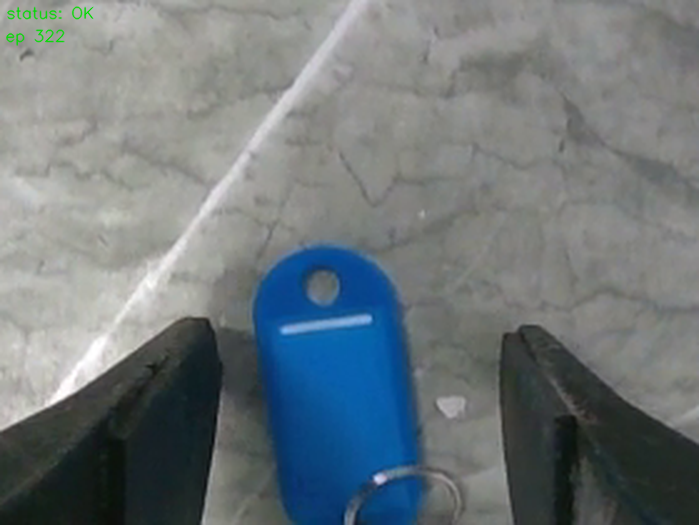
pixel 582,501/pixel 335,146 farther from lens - pixel 335,146
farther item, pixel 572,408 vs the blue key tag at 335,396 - the blue key tag at 335,396
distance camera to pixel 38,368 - 16 cm
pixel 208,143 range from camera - 15 cm
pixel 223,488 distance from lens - 16 cm
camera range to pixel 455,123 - 15 cm
